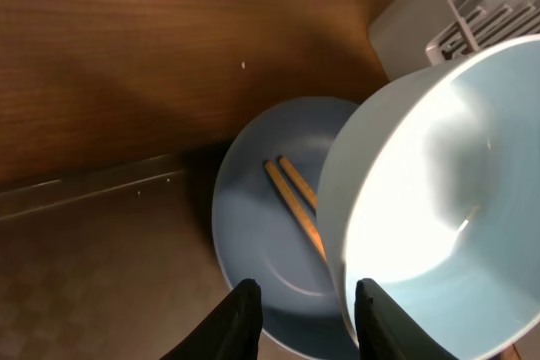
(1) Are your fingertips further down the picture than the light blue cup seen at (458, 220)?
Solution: Yes
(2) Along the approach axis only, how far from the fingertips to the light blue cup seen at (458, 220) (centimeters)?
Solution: About 7.0 centimeters
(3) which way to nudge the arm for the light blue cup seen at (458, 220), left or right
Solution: Right
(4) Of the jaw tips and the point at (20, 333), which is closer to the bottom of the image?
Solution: The point at (20, 333)
